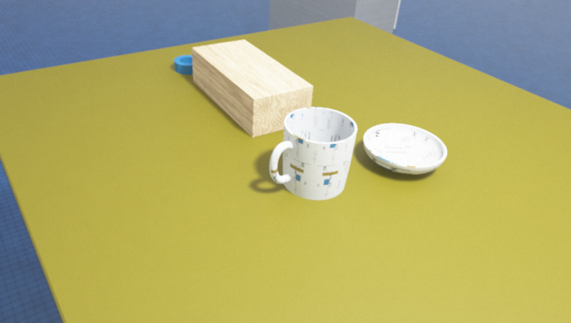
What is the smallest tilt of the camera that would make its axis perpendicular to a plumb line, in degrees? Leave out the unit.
34
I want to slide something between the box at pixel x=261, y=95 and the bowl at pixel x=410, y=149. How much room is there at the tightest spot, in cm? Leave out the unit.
10.6
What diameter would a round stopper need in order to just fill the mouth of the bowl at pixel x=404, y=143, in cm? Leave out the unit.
11.2
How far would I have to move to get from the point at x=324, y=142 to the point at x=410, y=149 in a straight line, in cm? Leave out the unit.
15.0
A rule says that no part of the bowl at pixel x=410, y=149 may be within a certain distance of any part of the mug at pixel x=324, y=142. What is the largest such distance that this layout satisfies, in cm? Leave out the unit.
4.2
